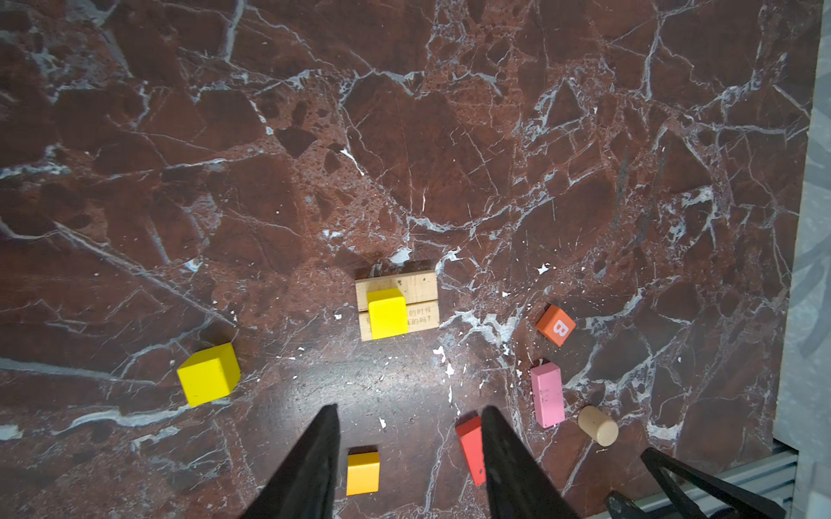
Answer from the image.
To centre the yellow cube @ (x=209, y=372) in view, should the wrist camera pan right or left?
left
From the camera's angle, does the yellow cube @ (x=209, y=372) head right if it's pushed away from the pink brick @ (x=546, y=381)?
no
Suppose the planner mirrors the frame horizontally. Which side, right or left, holds the orange cube @ (x=555, y=325)?
left
